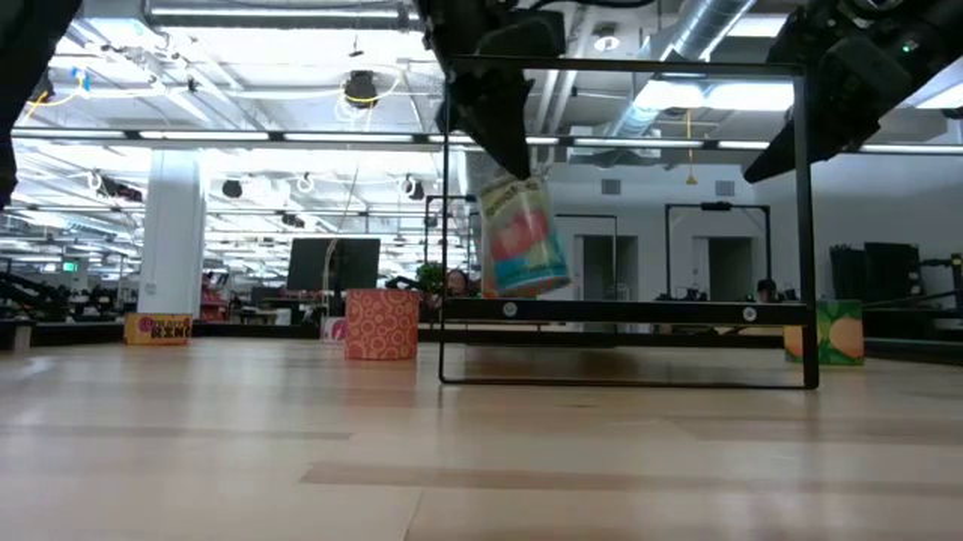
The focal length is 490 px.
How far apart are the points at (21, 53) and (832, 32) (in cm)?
63.7
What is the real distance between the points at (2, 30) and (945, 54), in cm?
71.2
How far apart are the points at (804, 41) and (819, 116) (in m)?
0.063
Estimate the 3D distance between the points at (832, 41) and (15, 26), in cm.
59.7
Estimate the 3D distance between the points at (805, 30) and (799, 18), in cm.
1.3
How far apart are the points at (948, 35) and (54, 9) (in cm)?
69.1
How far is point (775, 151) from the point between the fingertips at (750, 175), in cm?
2.8
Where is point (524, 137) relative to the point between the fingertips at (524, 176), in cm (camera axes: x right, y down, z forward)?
-0.1, -3.0, -1.4
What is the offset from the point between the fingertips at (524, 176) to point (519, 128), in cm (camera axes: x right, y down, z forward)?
-0.5, -3.7, -1.8
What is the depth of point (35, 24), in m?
0.385
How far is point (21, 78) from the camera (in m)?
0.392
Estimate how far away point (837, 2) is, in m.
0.378
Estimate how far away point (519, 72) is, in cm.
39.0
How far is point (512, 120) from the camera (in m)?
0.411
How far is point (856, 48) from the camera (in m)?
0.330
